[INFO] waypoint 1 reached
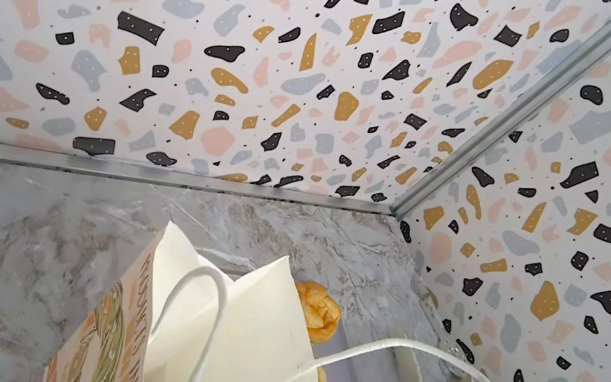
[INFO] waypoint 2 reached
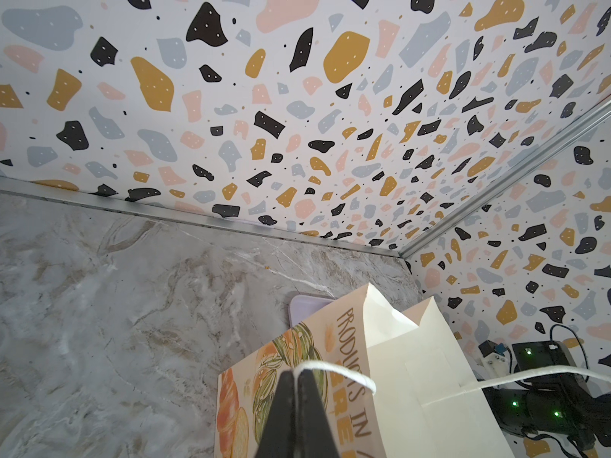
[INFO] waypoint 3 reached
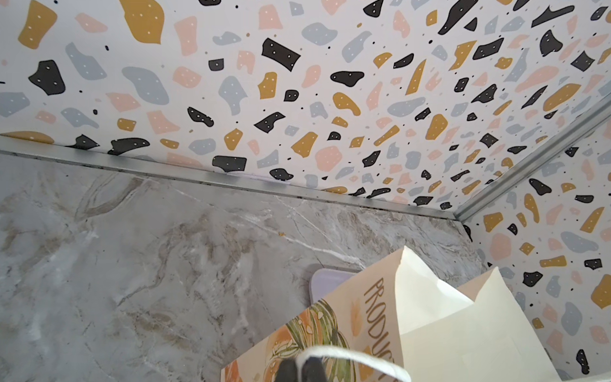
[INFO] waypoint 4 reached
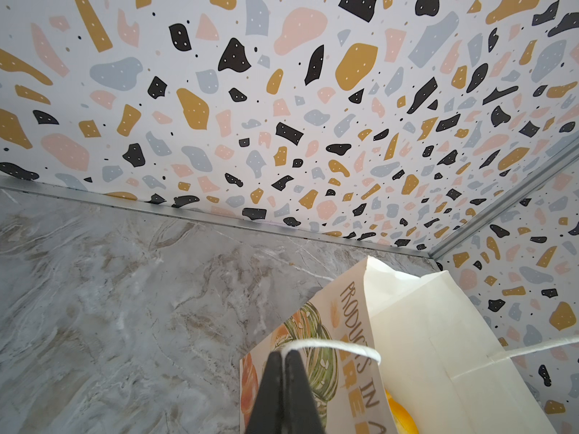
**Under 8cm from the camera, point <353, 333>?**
nope

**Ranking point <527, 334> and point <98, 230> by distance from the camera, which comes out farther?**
point <527, 334>

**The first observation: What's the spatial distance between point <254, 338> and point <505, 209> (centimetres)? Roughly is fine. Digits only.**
71

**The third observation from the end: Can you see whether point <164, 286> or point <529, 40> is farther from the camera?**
point <529, 40>

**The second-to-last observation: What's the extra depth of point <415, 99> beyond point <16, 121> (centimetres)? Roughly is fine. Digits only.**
17

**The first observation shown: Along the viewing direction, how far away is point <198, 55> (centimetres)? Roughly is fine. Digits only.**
54

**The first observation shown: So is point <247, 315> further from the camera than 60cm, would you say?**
nope

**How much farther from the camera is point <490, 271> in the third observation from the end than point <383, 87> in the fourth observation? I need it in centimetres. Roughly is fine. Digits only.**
33

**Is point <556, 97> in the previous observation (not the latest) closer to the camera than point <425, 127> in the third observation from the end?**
nope

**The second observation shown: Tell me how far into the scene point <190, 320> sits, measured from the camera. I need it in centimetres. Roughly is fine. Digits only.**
36

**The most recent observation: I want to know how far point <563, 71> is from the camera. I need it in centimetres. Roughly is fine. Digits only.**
47

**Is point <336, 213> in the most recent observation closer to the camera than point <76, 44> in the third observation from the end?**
nope

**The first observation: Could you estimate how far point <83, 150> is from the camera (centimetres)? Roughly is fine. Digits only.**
59

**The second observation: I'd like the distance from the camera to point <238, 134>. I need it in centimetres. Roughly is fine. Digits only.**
41

